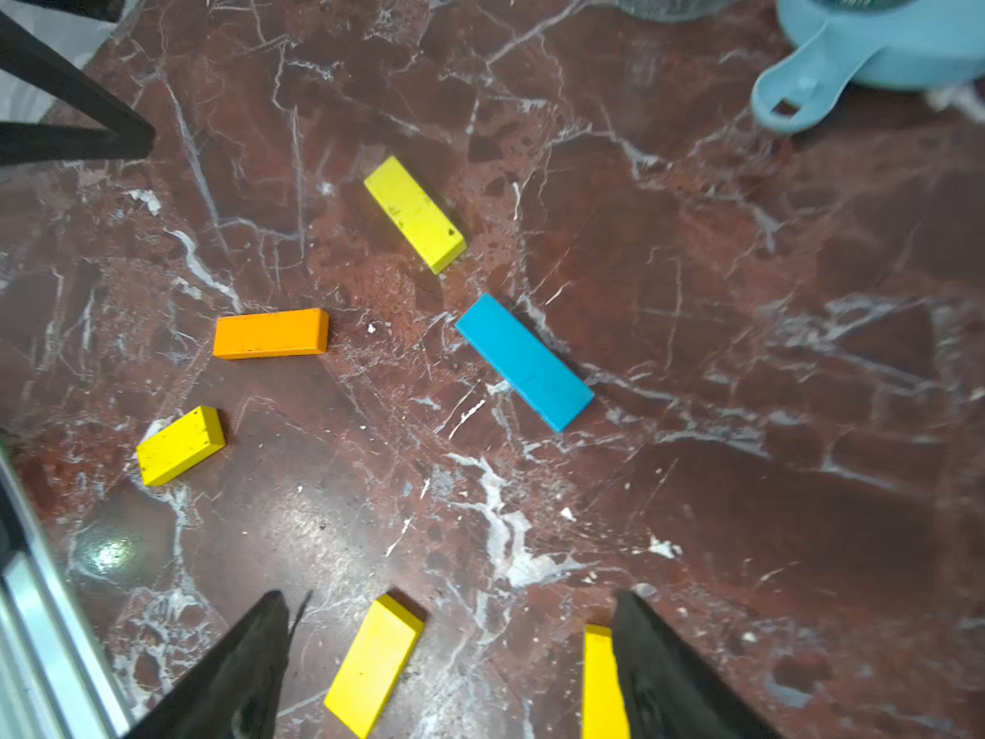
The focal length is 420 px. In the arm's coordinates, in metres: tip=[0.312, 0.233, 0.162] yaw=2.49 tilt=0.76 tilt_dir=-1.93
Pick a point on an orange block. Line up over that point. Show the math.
Orange block: pixel (290, 332)
Where the gripper would land: (520, 537)
Error right in the picture ≈ -0.156 m
Error up in the picture ≈ 0.126 m
Picture right, in the arm's axes = (cos(yaw), sin(yaw)) = (cos(2.49), sin(2.49)) = (-0.795, 0.606)
Picture up, in the arm's axes = (-sin(yaw), cos(yaw)) = (-0.606, -0.795)
Move = error right × picture right + error up × picture up = -0.156 × (-0.795, 0.606) + 0.126 × (-0.606, -0.795) = (0.048, -0.195) m
New position = tip + move = (0.312, 0.233) + (0.048, -0.195) = (0.360, 0.038) m
Length of the move = √(0.048² + (-0.195)²) = 0.201 m
Lined up already (within 0.02 m)? 0.201 ≥ 0.02, so no
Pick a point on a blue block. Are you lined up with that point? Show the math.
Blue block: pixel (548, 386)
Where the gripper would land: (520, 537)
Error right in the picture ≈ 0.021 m
Error up in the picture ≈ 0.080 m
Picture right, in the arm's axes = (cos(yaw), sin(yaw)) = (cos(2.49), sin(2.49)) = (-0.795, 0.606)
Picture up, in the arm's axes = (-sin(yaw), cos(yaw)) = (-0.606, -0.795)
Move = error right × picture right + error up × picture up = 0.021 × (-0.795, 0.606) + 0.080 × (-0.606, -0.795) = (-0.065, -0.051) m
New position = tip + move = (0.312, 0.233) + (-0.065, -0.051) = (0.247, 0.182) m
Length of the move = √((-0.065)² + (-0.051)²) = 0.083 m
Lined up (within 0.02 m)? 0.083 ≥ 0.02, so no
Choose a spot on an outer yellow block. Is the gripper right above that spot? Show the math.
Outer yellow block: pixel (187, 440)
Where the gripper would land: (520, 537)
Error right in the picture ≈ -0.233 m
Error up in the picture ≈ 0.056 m
Picture right, in the arm's axes = (cos(yaw), sin(yaw)) = (cos(2.49), sin(2.49)) = (-0.795, 0.606)
Picture up, in the arm's axes = (-sin(yaw), cos(yaw)) = (-0.606, -0.795)
Move = error right × picture right + error up × picture up = -0.233 × (-0.795, 0.606) + 0.056 × (-0.606, -0.795) = (0.151, -0.186) m
New position = tip + move = (0.312, 0.233) + (0.151, -0.186) = (0.463, 0.047) m
Length of the move = √(0.151² + (-0.186)²) = 0.240 m
Lined up (within 0.02 m)? 0.240 ≥ 0.02, so no
